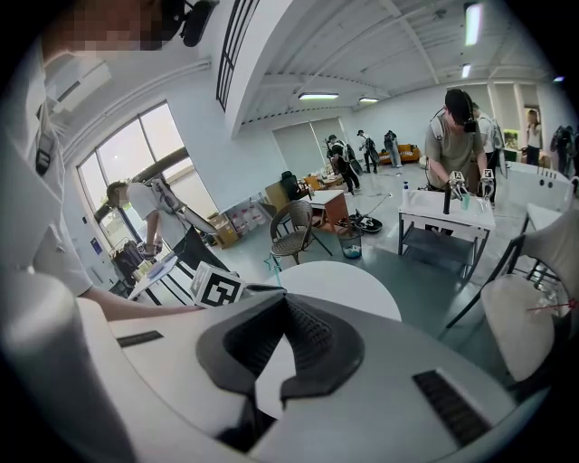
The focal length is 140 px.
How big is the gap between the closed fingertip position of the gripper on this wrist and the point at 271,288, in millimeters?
227

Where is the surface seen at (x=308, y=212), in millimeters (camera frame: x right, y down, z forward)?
(191, -131, 1241)

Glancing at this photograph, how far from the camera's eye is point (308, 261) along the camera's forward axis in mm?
1568

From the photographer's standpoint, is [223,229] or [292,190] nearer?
[223,229]

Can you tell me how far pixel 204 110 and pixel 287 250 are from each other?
4407 millimetres

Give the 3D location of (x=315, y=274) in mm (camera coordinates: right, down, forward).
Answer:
(109, 185, 509)

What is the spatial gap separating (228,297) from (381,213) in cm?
275.1

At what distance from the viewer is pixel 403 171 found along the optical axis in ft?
11.35

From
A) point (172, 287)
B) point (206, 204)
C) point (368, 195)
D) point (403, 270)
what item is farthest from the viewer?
point (206, 204)

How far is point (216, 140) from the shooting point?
10.276 feet

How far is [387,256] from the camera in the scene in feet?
3.79

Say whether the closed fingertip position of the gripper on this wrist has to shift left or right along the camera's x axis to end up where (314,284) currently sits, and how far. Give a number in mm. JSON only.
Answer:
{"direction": "right", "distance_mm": 106}

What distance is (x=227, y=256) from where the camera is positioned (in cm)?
276.0

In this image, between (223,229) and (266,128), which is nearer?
(223,229)

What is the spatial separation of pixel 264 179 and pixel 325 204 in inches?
110.18

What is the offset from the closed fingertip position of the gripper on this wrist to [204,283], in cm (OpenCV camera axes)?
(-12.5, 3.8, 8.4)

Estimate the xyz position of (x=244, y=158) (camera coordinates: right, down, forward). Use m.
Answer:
(-1.221, -1.966, 3.587)

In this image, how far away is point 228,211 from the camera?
3.22 meters

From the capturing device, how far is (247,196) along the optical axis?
382.3 centimetres

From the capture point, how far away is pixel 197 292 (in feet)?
0.61

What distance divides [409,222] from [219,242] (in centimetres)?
377.7

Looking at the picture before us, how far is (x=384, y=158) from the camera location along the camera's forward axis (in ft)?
15.04

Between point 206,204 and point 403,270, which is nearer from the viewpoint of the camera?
point 403,270

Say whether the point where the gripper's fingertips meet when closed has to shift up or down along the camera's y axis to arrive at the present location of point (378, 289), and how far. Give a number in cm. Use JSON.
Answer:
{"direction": "down", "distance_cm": 13.4}

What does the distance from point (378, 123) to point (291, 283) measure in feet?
20.87

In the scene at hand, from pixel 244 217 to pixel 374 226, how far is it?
9.309ft

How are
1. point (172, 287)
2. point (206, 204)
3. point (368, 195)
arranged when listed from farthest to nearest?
point (206, 204) > point (368, 195) > point (172, 287)
